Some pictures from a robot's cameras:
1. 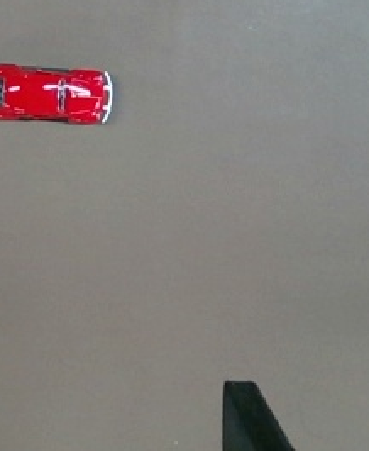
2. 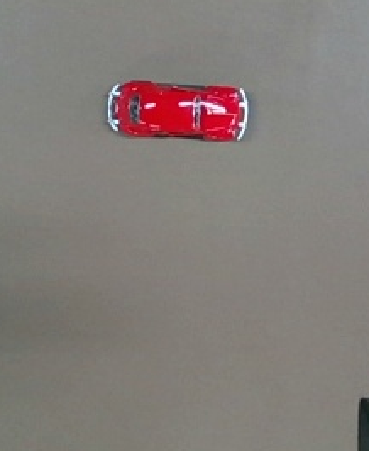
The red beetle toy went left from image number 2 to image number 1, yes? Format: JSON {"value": "yes"}
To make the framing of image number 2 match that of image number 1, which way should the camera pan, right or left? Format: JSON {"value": "right"}
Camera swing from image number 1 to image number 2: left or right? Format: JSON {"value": "left"}
